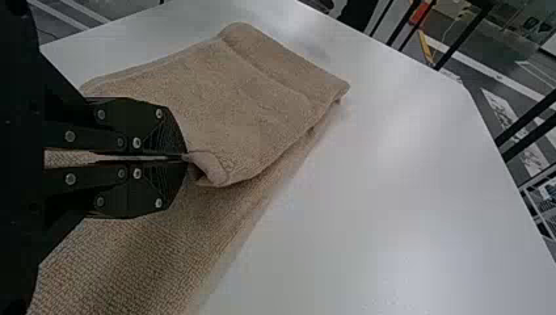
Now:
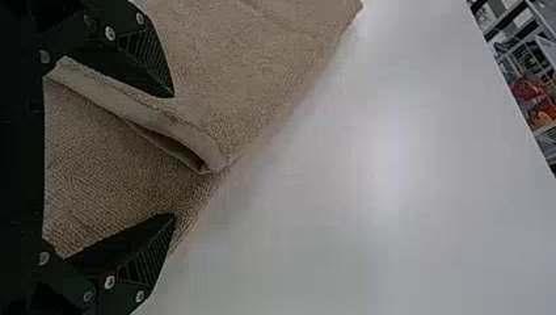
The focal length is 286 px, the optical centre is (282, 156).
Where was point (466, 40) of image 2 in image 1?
[522, 267]
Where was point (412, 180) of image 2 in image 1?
out of view
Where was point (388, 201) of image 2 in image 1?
out of view
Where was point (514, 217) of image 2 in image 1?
out of view
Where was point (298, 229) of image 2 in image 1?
out of view
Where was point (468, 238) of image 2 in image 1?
out of view
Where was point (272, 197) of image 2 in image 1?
out of view
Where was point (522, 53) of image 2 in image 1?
out of view
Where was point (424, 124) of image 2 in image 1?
out of view
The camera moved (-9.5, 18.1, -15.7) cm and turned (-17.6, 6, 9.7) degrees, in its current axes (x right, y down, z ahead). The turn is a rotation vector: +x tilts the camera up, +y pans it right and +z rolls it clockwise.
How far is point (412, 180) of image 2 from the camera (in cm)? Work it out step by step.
Same point in image 1: out of view, so can't triangulate
Depth by eye ≈ 28.1 cm
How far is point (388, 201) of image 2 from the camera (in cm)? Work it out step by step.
Same point in image 1: out of view, so can't triangulate
Depth by eye ≈ 25.8 cm
